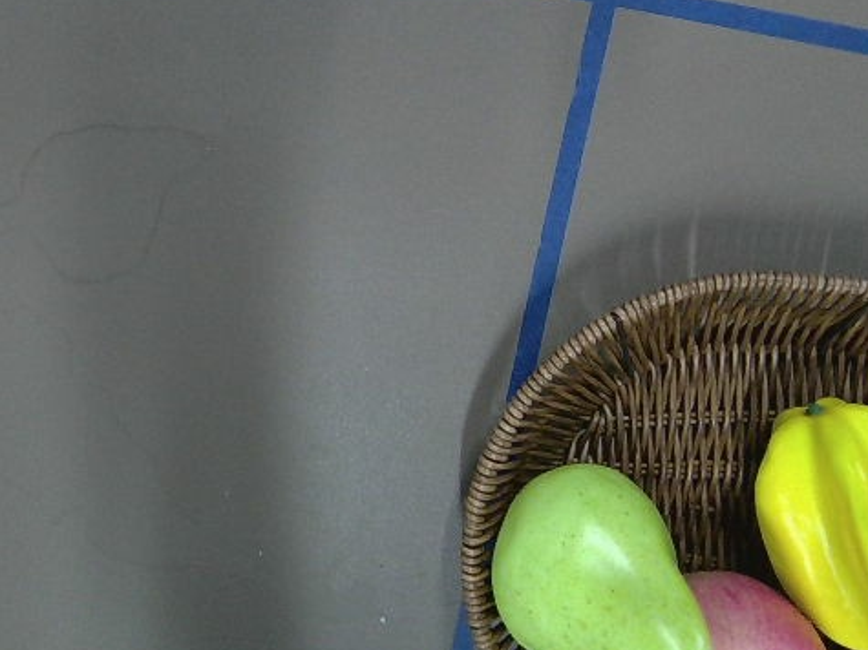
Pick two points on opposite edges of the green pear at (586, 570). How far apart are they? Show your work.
Real size: about 7.1 cm
Edges: (492, 570), (678, 570)
Size in pixels = 678 - 492 = 186 px
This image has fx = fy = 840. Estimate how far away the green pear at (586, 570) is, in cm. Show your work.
Depth = focal length * real size / size in pixels = 840 * 7.1 / 186 = 32.1 cm
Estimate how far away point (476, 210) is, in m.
0.365
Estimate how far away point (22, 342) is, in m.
0.374
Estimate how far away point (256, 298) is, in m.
0.371
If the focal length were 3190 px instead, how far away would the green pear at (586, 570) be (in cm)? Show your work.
Depth = focal length * real size / size in pixels = 3190 * 7.1 / 186 = 121.8 cm
